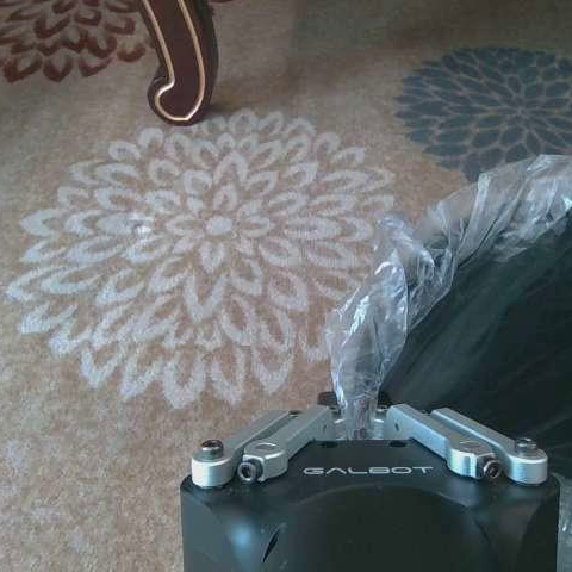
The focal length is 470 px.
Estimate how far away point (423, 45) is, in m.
0.786
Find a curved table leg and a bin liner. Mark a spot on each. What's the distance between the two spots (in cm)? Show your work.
Curved table leg: at (179, 24), depth: about 54.4 cm
Bin liner: at (539, 306), depth: about 20.8 cm
Offset across the image: about 41.7 cm
Depth offset = 54.4 - 20.8 = 33.6 cm
Total distance = sqrt(offset across the image^2 + depth offset^2) = sqrt(41.7^2 + 33.6^2) = 53.6 cm
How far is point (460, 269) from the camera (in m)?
0.194
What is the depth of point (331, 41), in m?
0.788
